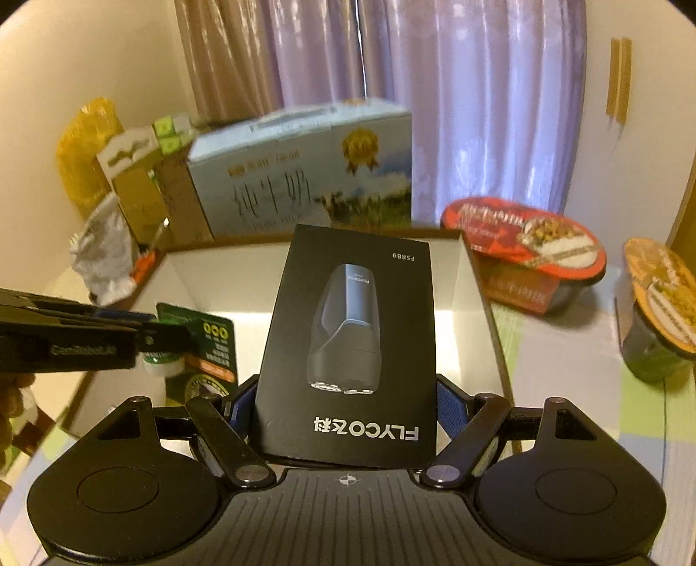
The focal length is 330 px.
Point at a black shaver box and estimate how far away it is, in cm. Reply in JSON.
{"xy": [346, 394], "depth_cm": 11.6}
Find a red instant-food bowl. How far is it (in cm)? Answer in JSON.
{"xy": [537, 258], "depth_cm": 29.9}
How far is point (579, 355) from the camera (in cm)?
30.6
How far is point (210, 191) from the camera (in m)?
0.339
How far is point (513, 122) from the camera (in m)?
0.953
